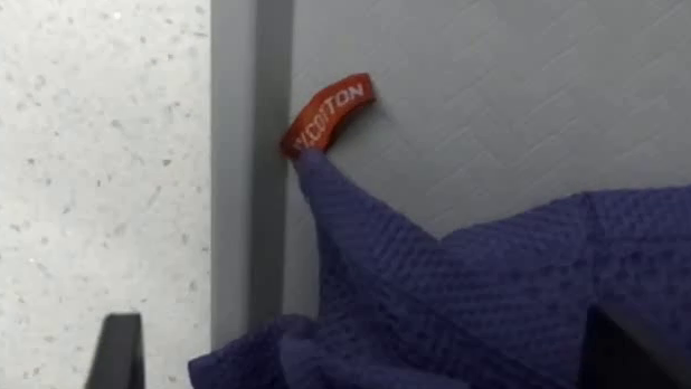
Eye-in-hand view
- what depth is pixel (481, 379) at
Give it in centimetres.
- 21.3 cm
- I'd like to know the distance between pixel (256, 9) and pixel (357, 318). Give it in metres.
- 0.086 m
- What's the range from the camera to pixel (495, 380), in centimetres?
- 21.4 cm
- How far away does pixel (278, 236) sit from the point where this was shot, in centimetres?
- 24.7 cm
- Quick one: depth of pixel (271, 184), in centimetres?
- 23.7 cm
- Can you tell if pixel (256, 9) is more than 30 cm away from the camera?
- No
